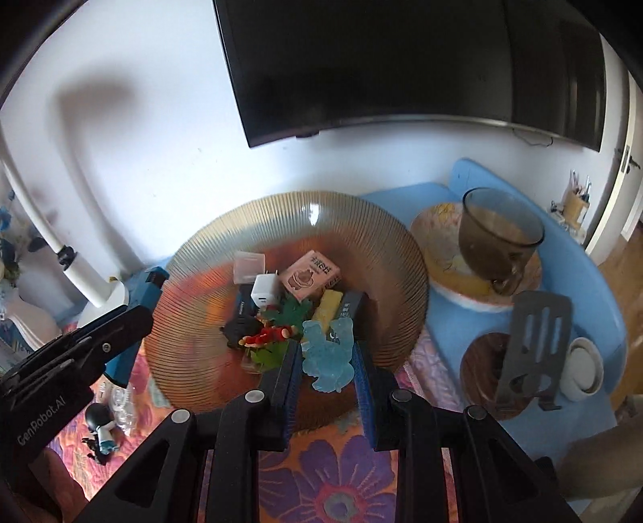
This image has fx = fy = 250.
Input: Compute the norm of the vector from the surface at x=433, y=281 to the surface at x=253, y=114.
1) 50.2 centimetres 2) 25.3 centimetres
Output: 2
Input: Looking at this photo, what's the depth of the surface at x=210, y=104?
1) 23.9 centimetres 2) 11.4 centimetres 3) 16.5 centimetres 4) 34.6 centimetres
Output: 1
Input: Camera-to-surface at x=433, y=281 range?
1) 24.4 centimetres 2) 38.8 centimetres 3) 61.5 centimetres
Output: 1
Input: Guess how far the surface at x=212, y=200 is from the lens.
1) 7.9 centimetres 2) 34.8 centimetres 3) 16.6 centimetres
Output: 2
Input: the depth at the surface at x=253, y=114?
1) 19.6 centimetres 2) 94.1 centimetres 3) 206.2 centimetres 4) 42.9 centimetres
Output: 1
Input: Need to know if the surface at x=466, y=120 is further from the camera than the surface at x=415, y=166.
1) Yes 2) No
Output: 2
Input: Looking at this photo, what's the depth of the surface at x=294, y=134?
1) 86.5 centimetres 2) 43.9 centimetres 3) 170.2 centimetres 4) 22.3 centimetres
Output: 4
